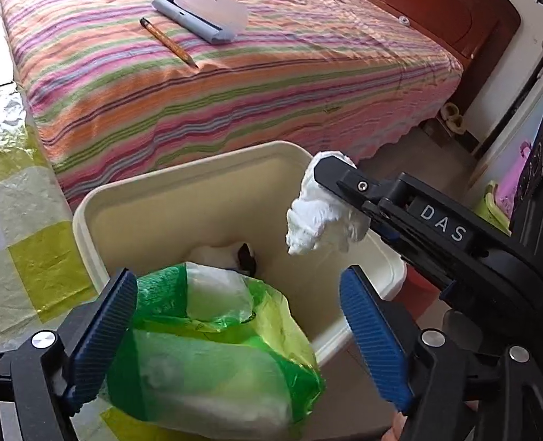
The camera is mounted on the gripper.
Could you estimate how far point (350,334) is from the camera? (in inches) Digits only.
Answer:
7.8
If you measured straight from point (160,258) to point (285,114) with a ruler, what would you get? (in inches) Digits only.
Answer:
13.2
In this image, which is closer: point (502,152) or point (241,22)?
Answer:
point (241,22)
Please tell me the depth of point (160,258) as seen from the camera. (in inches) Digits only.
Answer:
11.2
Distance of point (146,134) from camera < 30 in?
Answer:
yes
